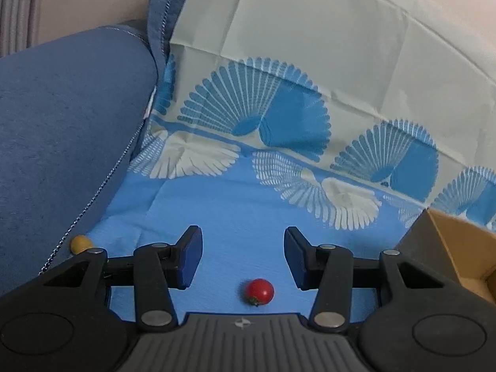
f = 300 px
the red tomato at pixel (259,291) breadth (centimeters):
3.2
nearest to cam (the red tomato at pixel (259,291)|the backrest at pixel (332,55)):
red tomato
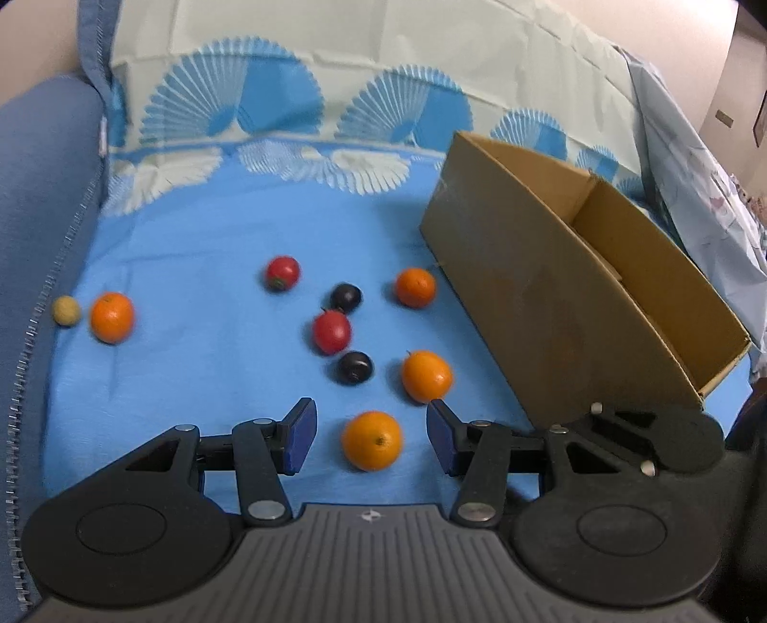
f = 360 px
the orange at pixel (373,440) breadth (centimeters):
3.9
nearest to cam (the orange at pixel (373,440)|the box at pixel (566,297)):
orange
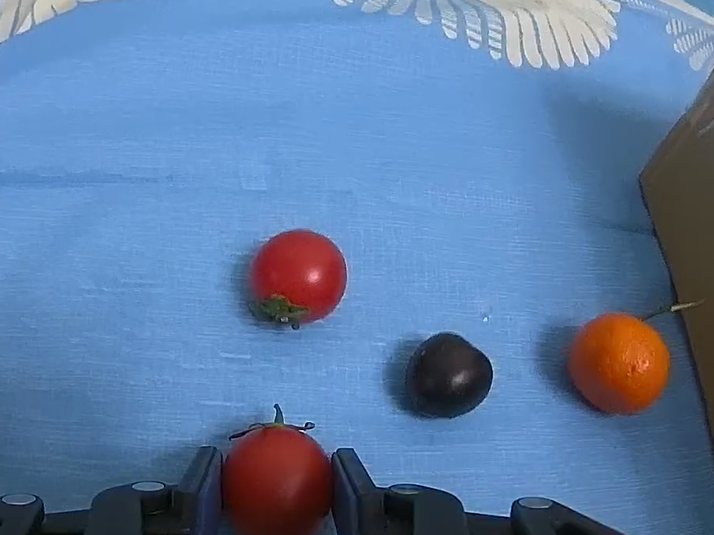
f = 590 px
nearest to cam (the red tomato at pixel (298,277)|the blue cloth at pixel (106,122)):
red tomato
